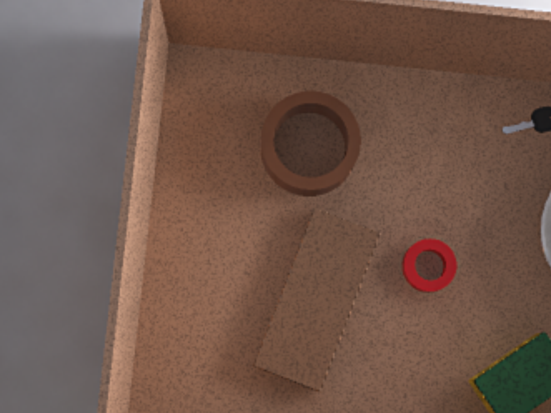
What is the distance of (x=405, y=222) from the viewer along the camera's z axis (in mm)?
1365

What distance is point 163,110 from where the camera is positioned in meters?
1.374

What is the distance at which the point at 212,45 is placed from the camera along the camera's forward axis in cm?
137.8

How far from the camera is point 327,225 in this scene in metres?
1.338

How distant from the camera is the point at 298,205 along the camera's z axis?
136.4cm

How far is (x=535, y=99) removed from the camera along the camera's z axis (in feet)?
4.546

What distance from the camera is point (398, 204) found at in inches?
53.82

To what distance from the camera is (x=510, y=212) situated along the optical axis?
1.369 meters

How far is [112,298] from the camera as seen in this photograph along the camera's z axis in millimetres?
1130

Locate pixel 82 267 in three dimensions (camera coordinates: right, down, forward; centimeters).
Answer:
(-19.9, 6.2, 135.3)
